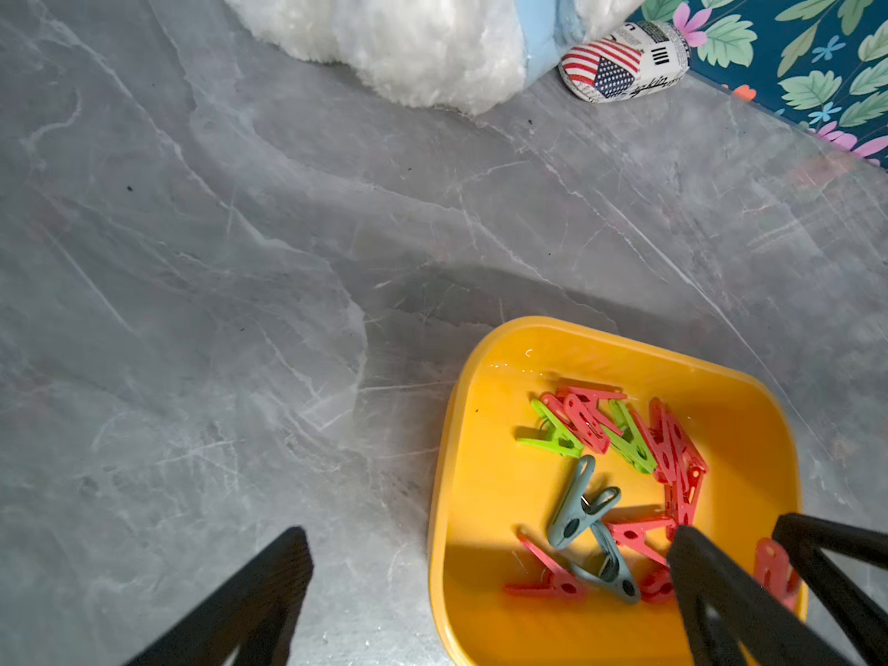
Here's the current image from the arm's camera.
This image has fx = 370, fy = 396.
To have a horizontal scan of the image reach the grey-blue clothespin at (x=579, y=514) before the red clothespin at (x=776, y=574), should it begin at the left or right edge? left
Putting the grey-blue clothespin at (x=579, y=514) into the spot the red clothespin at (x=776, y=574) currently occupies means moving it which way in the image, left or right? right
Suppose a toy car drives from the red peg at (x=657, y=588) straight to the photo's right side. Does it have to cross the middle of the photo? no
To grab the red peg at (x=657, y=588), should the gripper move toward the right or left side of the image? right
